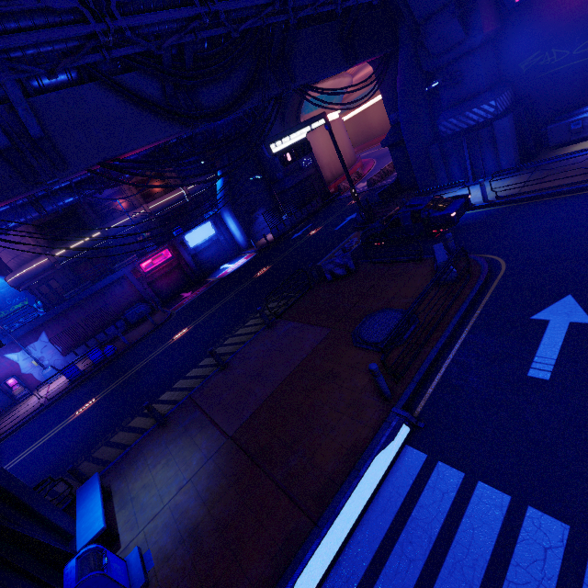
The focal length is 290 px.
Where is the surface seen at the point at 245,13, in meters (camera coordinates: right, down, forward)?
(-1.29, -7.52, 7.88)

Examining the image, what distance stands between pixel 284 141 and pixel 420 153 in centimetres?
833

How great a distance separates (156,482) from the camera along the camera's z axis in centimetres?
844

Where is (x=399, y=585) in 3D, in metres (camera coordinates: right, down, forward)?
(1.60, 4.43, 4.46)

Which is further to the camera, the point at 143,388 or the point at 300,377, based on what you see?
the point at 143,388

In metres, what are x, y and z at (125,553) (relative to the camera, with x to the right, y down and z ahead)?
(-3.98, 6.13, 6.95)

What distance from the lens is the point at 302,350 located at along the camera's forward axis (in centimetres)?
1063

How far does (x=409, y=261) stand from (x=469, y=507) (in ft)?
30.3

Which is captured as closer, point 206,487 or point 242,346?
point 206,487

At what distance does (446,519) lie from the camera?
4.86 meters

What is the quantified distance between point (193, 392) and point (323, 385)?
234 inches

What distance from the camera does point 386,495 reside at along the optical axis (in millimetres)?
5574

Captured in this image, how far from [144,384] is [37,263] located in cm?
2158

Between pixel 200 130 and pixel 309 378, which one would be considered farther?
pixel 200 130

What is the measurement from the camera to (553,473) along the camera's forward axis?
4719 mm

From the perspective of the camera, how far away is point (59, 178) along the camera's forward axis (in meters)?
8.48

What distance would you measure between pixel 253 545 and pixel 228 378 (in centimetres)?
611

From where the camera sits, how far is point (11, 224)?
1916 centimetres

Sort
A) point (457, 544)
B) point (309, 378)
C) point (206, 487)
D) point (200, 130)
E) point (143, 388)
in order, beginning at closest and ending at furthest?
point (457, 544) → point (206, 487) → point (309, 378) → point (143, 388) → point (200, 130)

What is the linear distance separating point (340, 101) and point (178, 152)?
27128 millimetres

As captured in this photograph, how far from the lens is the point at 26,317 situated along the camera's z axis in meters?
23.7

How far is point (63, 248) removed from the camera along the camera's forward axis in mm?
8180

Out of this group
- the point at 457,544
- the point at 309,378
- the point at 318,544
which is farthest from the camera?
the point at 309,378
